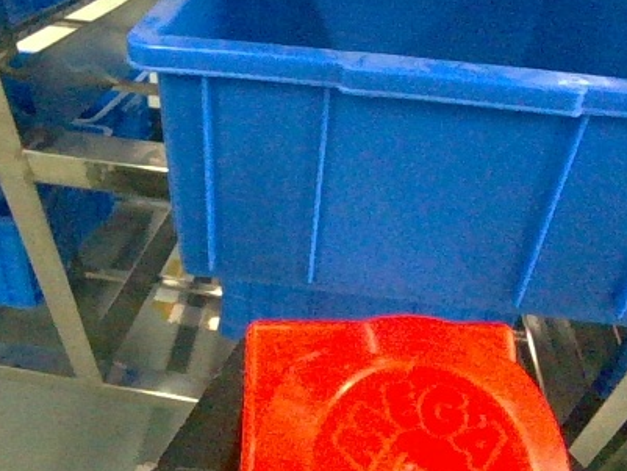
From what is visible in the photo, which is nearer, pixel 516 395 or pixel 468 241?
pixel 516 395

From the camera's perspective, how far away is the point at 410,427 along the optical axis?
69 millimetres

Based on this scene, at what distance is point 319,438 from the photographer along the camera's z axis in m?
0.067

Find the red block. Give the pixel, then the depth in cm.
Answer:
[401, 454], 6.5 cm

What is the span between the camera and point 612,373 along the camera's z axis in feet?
2.447

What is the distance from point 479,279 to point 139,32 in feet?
0.833

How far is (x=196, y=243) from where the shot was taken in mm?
411

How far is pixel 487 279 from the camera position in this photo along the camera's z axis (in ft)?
1.325

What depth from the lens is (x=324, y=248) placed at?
402 mm

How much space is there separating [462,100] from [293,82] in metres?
0.087

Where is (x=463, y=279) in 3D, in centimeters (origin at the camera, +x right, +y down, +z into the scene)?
(9.6, 2.8, 40.6)

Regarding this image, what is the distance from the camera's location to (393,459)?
6.5 centimetres

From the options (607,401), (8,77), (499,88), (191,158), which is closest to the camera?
(499,88)

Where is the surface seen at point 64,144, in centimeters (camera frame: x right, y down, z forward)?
(-23.6, -8.7, 58.3)

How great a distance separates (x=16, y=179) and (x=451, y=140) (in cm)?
44.4

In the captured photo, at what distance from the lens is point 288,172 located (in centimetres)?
36.9

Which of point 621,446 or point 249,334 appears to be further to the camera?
point 621,446

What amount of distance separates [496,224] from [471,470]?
0.329 meters
